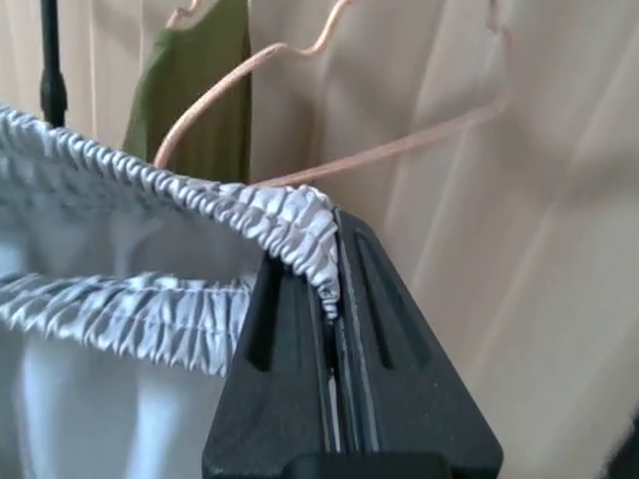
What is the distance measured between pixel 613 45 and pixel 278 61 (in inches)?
15.35

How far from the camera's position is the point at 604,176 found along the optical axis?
0.535 meters

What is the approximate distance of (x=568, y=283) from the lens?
0.598 meters

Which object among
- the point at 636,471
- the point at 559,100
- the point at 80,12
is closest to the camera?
the point at 636,471

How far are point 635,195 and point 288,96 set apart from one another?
0.435 m

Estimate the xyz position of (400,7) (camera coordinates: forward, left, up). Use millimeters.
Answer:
(555, -93, 269)

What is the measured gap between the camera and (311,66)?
0.633m

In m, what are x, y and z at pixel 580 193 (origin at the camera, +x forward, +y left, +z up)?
(0.551, -0.294, 0.051)

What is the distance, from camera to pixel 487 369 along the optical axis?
69.1cm

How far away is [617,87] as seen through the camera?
1.638ft

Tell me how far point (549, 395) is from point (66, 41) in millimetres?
956

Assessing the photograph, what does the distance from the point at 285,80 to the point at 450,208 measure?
285mm

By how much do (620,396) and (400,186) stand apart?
1.275ft

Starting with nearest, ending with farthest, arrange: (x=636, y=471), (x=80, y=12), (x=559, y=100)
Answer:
(x=636, y=471) → (x=559, y=100) → (x=80, y=12)

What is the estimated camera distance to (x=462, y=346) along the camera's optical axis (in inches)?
27.41

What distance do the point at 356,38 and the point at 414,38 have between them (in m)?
0.073

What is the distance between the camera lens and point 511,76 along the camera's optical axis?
21.23 inches

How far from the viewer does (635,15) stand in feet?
1.543

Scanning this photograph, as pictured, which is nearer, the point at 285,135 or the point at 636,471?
the point at 636,471

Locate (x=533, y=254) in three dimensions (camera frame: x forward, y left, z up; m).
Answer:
(0.601, -0.264, -0.019)

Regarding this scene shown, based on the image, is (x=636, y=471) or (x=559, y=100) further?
(x=559, y=100)

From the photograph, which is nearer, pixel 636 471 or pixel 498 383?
pixel 636 471

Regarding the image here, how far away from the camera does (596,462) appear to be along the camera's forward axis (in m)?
0.673
